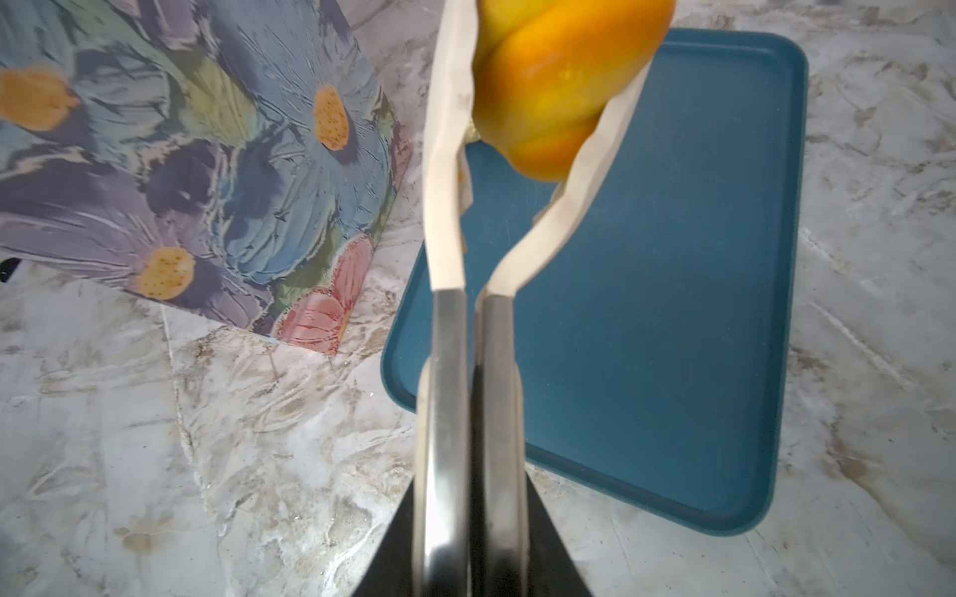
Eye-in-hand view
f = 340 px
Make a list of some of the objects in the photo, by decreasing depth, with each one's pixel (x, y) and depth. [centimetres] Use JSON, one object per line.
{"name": "blue tray", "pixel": [651, 350], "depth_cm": 23.9}
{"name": "floral placemat", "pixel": [242, 163], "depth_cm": 17.0}

